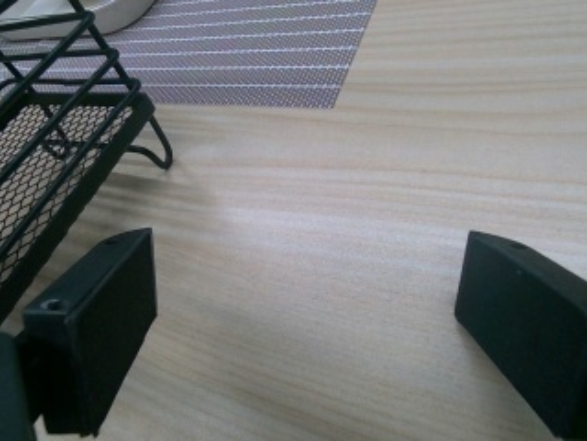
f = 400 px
Q1. Okay, how far behind the surface at (162, 386) does the surface at (255, 127) sit? In cm, please. A rough figure will do. Number only.
A1. 5

Q2. Guess how far the surface at (573, 217) is from the lens. In cm, please. A rough figure will do. Number only.
A2. 12

Q3. Please compare the surface at (199, 201) and the surface at (215, 50) and say which is nearer to the camera.
A3. surface at (199, 201)

Q4. Which of the surface at (88, 63) or the surface at (243, 177) is the shorter distance from the camera?
A4. surface at (243, 177)

Q5. What's the length of the vector from the surface at (255, 127) to the surface at (573, 217)? In cm, please. A rough figure will do. Number only.
A5. 11

